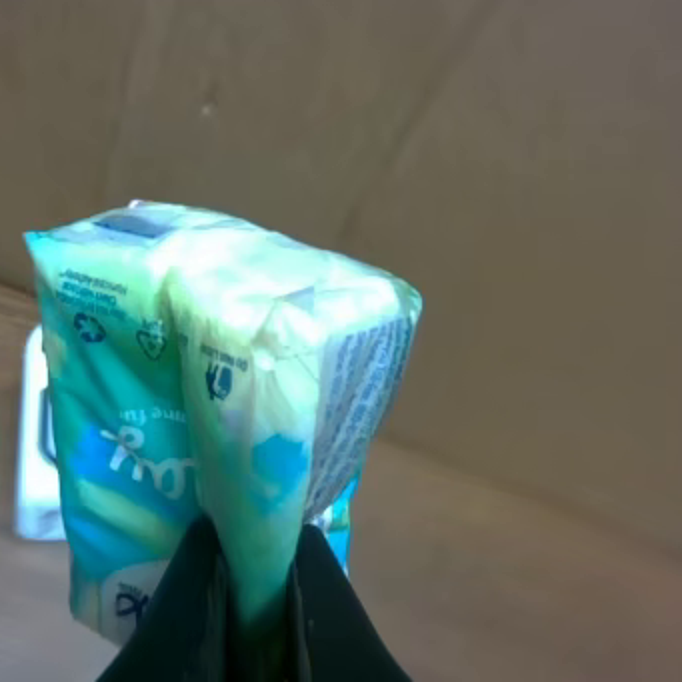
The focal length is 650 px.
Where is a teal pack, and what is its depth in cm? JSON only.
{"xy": [227, 335], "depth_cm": 7.5}
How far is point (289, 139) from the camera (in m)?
0.337
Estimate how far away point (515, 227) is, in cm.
34.1
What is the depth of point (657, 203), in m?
0.311
